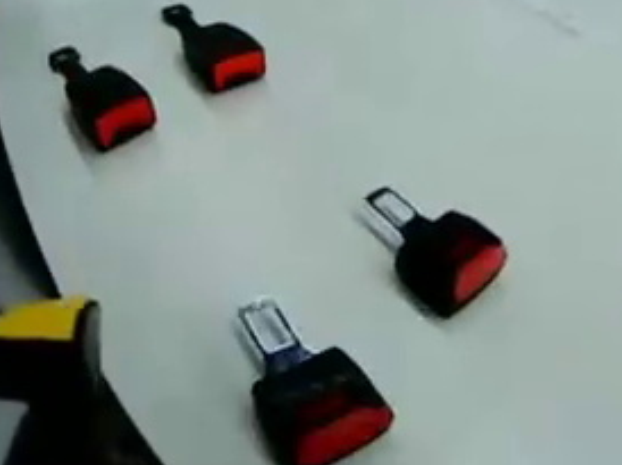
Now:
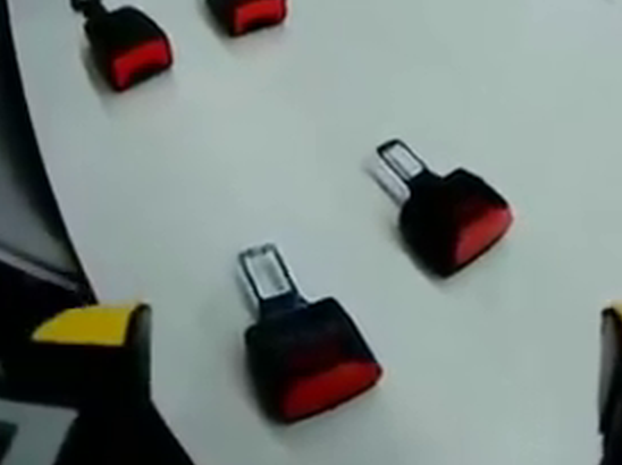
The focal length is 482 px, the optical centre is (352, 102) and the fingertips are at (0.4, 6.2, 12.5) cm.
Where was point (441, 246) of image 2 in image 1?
[439, 287]
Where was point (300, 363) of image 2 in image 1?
[310, 414]
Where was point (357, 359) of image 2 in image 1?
[368, 406]
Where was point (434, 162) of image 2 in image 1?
[425, 206]
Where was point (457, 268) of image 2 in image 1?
[457, 308]
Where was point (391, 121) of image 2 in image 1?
[377, 169]
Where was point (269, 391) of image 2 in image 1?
[280, 443]
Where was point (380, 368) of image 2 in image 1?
[391, 413]
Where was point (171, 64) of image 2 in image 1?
[154, 123]
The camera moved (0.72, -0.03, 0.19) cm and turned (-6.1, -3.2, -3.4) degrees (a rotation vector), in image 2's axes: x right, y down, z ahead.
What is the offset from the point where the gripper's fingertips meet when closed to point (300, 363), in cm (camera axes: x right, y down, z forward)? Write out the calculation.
In image 1: (310, 414)
Lens distortion: too large to triangulate
Depth by eye ≈ 18.1 cm
Right of the camera ≈ -2.2 cm
Down from the camera ≈ 11.0 cm
Offset = (right, down, depth) − fingertips = (-2.2, 11.0, 18.1) − (0.4, 6.2, 12.5) = (-2.6, 4.8, 5.6) cm
Between the fingers? no
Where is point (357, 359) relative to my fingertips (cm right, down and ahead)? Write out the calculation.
In image 1: (368, 406)
Lens distortion: too large to triangulate
Depth by eye ≈ 18.7 cm
Right of the camera ≈ 0.2 cm
Down from the camera ≈ 11.1 cm
Offset = (right, down, depth) − fingertips = (0.2, 11.1, 18.7) − (0.4, 6.2, 12.5) = (-0.2, 4.9, 6.2) cm
Between the fingers? no
